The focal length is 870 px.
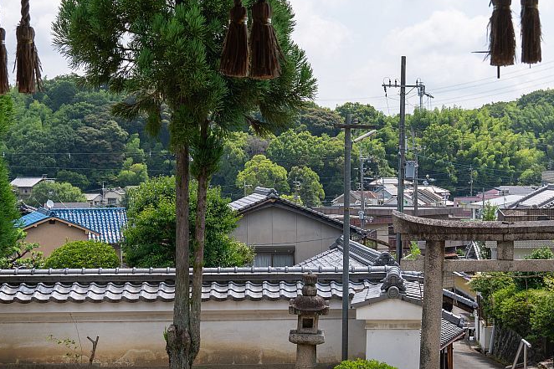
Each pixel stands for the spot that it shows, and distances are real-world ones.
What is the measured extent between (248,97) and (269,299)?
96.3 inches

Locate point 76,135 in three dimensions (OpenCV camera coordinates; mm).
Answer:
(-10915, -2705, 49328)

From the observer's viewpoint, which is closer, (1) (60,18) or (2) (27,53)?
(2) (27,53)

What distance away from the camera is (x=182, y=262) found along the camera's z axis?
382 inches

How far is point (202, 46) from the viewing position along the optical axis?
30.4 ft

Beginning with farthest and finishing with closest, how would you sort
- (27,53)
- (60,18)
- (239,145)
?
(239,145) > (60,18) > (27,53)

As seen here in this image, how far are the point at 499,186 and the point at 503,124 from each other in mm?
8370

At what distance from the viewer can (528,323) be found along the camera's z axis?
1503 cm

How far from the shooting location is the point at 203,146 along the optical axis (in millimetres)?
9853

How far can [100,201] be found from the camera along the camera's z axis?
4367cm

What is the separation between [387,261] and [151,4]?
7.65 metres

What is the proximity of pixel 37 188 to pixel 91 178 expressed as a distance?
3547 mm

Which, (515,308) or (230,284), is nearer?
(230,284)

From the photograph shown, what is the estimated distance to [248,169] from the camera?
46299 mm

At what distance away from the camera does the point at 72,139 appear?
4954cm

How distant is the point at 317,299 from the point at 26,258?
44.3ft

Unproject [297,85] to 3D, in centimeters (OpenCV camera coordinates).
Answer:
(25, -113, 1007)

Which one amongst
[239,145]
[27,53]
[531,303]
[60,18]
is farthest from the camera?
[239,145]

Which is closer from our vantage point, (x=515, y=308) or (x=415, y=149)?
(x=515, y=308)

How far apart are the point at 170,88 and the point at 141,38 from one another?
62cm

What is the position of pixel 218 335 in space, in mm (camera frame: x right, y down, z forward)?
(-683, 1805, 10557)

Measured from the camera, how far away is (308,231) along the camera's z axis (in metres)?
25.3

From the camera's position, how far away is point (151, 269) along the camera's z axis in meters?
11.7
